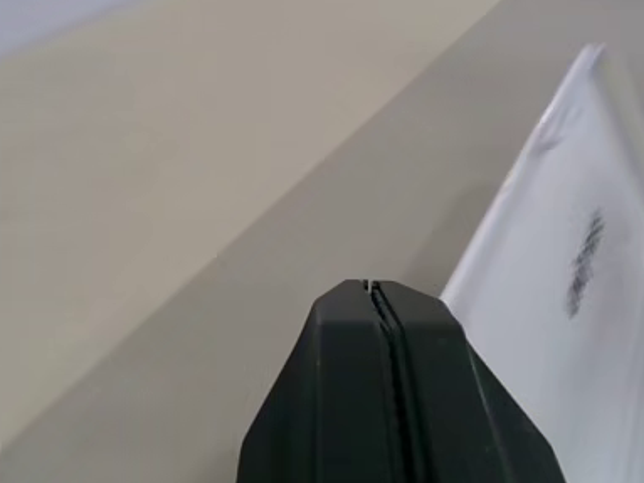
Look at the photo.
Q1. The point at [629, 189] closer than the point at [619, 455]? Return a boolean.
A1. False

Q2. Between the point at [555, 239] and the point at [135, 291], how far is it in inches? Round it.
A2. 7 in

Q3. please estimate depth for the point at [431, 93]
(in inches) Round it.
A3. 17 in

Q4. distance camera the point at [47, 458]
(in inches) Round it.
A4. 9 in

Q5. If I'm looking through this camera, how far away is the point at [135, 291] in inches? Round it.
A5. 12 in

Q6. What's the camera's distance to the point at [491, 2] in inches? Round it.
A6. 24 in

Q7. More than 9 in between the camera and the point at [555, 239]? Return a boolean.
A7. False

